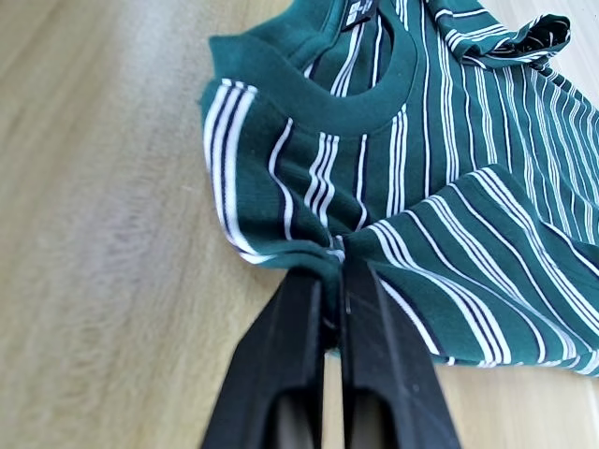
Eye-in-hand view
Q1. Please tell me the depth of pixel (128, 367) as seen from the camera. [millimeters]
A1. About 84 mm.

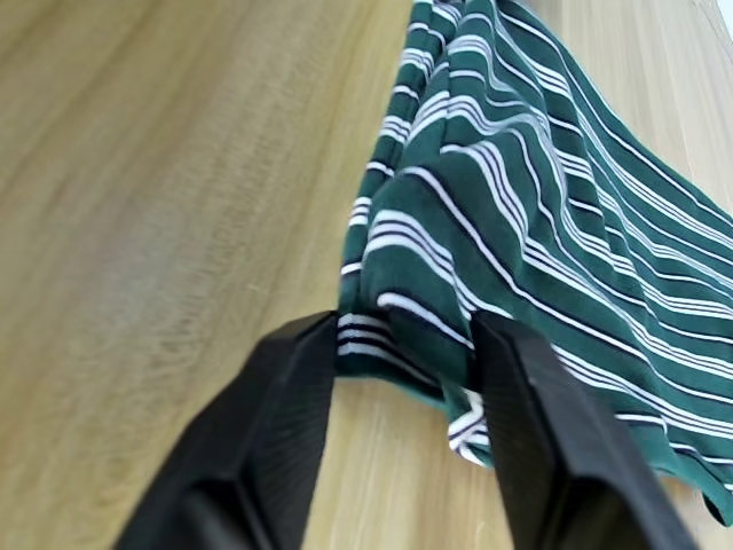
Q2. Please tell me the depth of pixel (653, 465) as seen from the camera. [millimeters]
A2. About 163 mm.

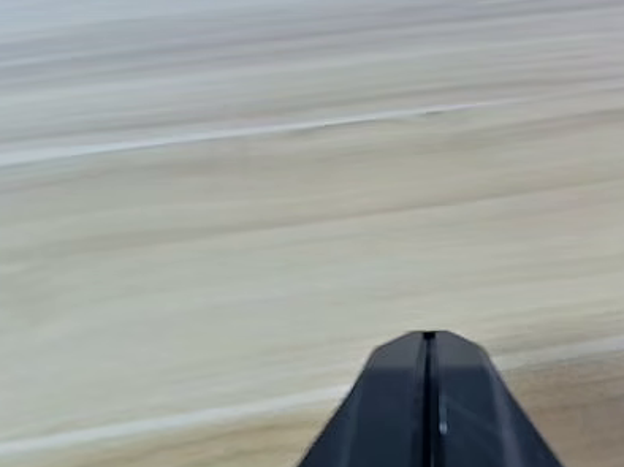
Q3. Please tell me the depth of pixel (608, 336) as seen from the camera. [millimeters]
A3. About 112 mm.

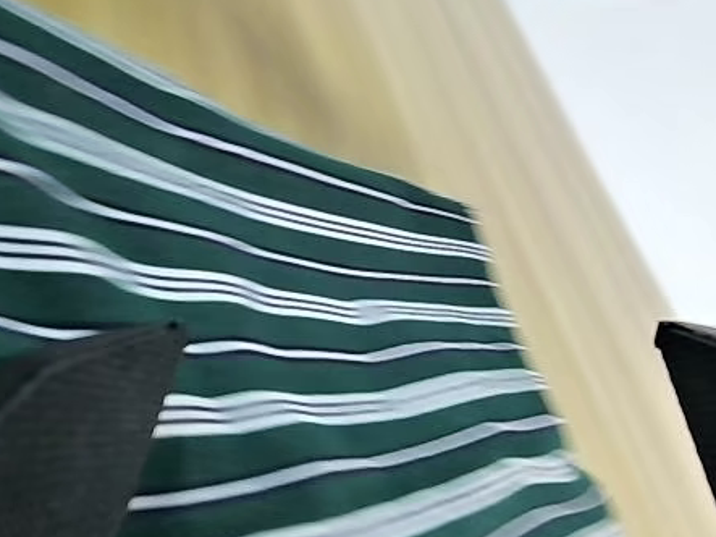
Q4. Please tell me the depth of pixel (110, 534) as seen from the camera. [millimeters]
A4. About 76 mm.

